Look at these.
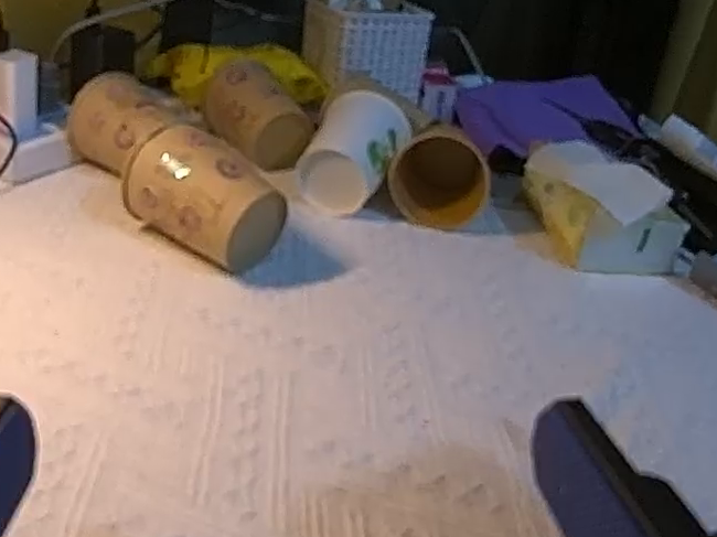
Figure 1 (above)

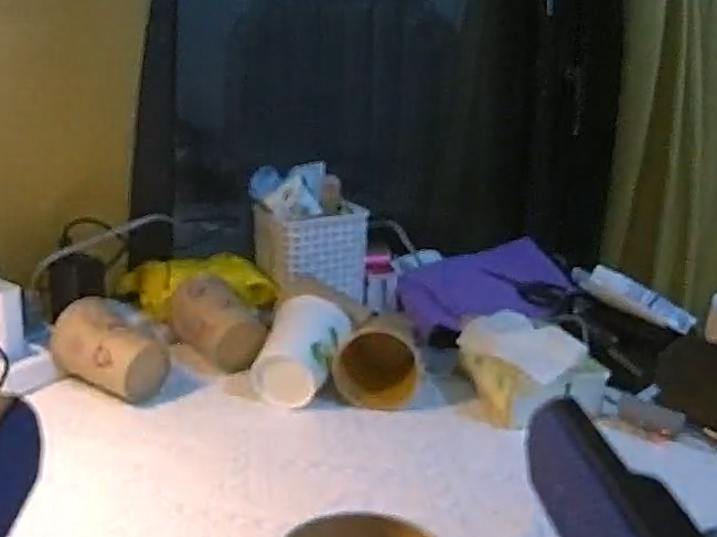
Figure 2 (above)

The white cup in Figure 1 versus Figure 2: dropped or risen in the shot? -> Risen
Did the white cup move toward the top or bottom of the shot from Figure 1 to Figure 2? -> Bottom
